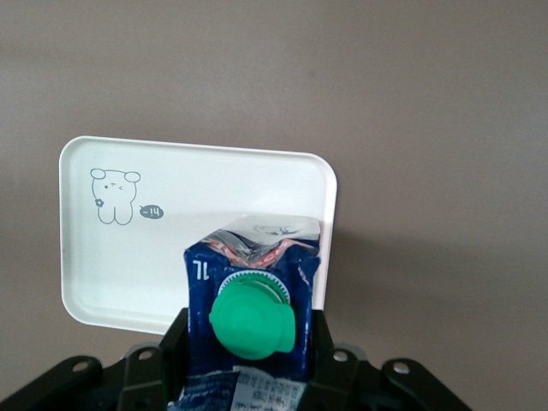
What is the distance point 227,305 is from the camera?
0.404 feet

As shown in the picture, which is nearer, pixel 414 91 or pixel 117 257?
pixel 414 91

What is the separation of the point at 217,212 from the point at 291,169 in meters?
0.095

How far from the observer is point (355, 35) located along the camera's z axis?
33.2 cm

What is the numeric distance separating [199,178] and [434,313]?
11.79 inches

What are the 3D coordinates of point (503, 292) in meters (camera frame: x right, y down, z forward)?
(0.245, 0.092, 0.353)

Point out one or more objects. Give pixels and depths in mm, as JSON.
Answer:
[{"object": "tray", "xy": [188, 215], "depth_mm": 373}, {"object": "milk", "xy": [253, 317], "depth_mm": 122}]

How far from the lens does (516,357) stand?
0.361m

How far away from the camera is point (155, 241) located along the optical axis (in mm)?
381

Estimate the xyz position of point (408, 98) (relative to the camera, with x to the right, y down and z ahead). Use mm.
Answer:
(134, -111, 335)

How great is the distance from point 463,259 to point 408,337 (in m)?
0.106

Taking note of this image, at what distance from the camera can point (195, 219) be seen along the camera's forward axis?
373mm

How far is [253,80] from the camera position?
34.7cm

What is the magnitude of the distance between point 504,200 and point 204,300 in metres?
0.341

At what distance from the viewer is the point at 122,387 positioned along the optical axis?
0.331 feet

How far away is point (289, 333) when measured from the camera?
123mm

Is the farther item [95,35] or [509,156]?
[95,35]
